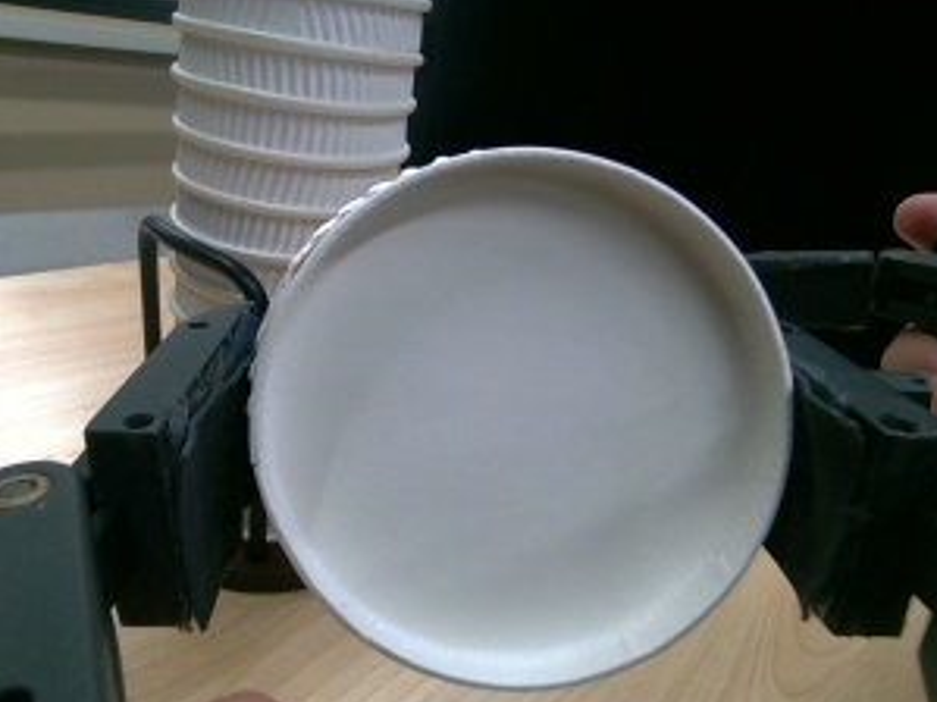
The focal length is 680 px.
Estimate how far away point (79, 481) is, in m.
0.072
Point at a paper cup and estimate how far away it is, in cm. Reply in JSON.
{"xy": [518, 402], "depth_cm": 9.0}
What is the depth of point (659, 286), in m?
0.088
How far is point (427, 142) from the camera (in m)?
1.548
